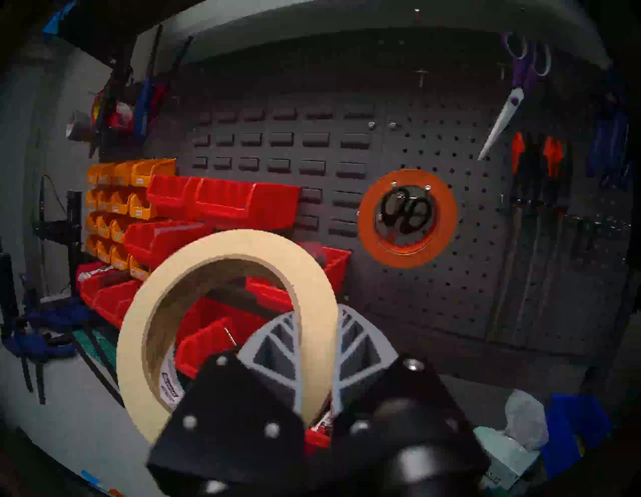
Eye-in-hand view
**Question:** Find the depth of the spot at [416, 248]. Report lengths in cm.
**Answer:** 28.9

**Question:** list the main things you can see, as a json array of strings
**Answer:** ["roll of tape", "gripper", "red bins", "orange bins", "pegboard", "orange ring", "scissors", "hanging tools", "blue clamps"]

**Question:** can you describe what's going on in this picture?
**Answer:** a gripper is holding a roll of tape in front of a dark pegboard in what looks like a workshop. red and orange storage bins are mounted on the left side of the board, and scissors and other tools hang on the right. a few loose items sit on the pale surface below.

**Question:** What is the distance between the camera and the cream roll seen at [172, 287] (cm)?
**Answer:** 11.9

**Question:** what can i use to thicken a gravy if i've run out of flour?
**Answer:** a cornstarch slurry

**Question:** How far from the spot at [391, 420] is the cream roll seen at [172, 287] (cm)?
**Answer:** 11.4

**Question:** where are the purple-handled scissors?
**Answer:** they're hanging on the dark pegboard, in the upper right.

